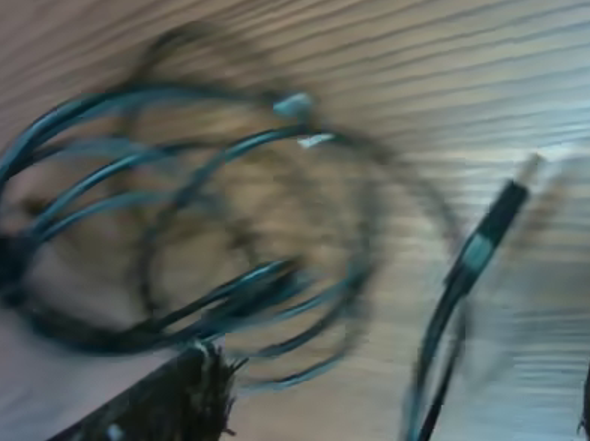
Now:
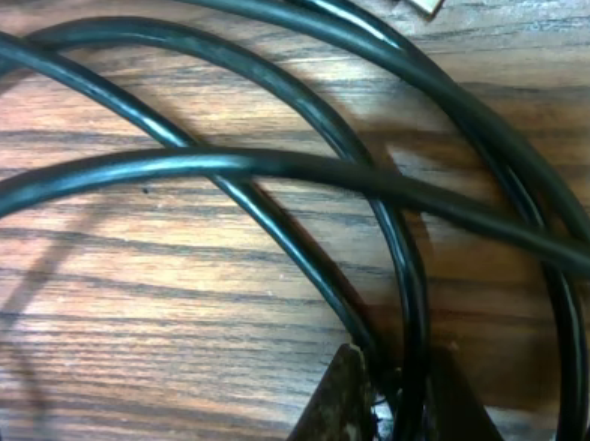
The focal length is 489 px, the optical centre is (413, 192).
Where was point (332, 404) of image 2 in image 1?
on the gripper
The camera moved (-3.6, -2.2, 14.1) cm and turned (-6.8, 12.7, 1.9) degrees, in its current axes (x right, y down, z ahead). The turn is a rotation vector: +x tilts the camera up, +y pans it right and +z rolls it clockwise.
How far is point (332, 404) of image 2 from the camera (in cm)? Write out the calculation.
In image 1: it moves with the camera, so can't triangulate
Depth ≈ 6.9 cm
